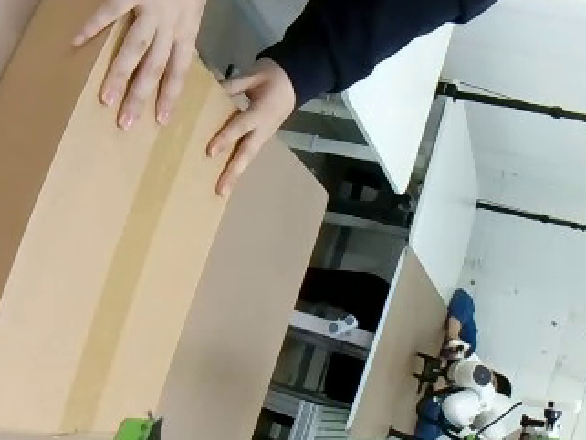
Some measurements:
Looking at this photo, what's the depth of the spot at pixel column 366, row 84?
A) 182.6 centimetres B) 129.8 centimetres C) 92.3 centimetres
B)
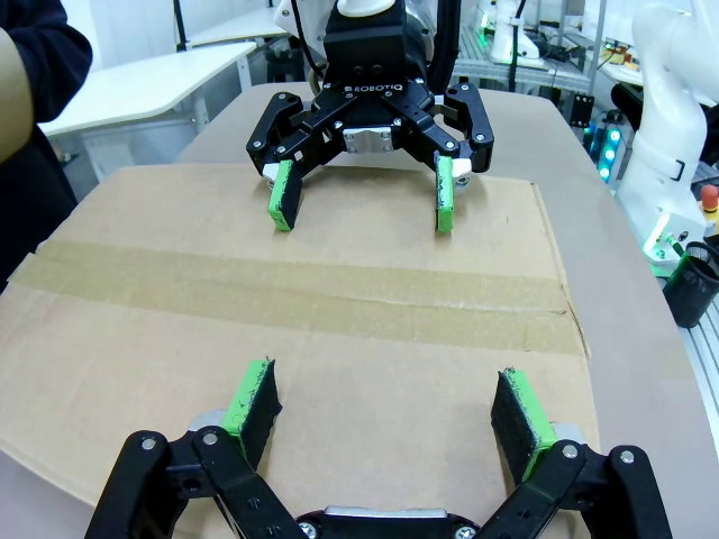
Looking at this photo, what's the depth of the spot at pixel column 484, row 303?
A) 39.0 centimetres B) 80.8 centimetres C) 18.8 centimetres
C)
